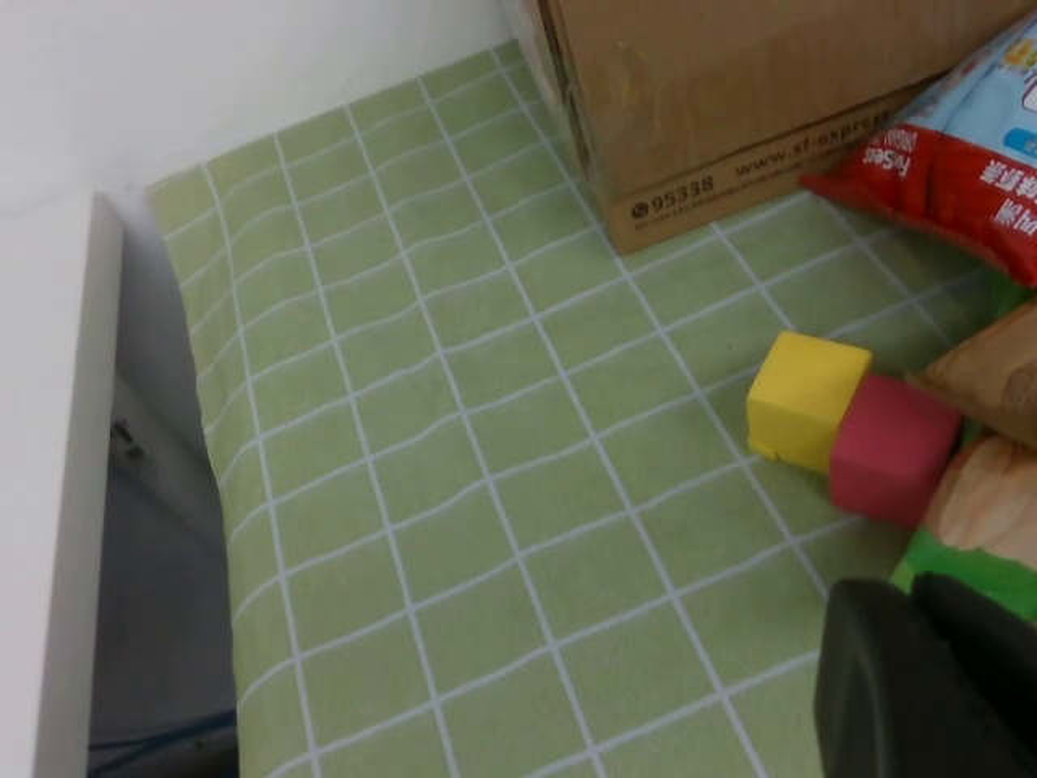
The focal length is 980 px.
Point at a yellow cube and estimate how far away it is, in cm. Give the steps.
Pixel: (806, 397)
Opposite edges: (777, 460), (825, 339)
Size in pixels = √((825 - 777)² + (460 - 339)²) = 130 px
Real size ≈ 5.0 cm
Depth = focal length · real size / size in pixels = 980 · 5.0 / 130 = 37.7 cm
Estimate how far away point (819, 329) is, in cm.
42.3
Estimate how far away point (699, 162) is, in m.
0.44
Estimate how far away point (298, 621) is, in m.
0.41
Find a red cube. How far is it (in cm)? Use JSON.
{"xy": [891, 448], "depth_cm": 33.8}
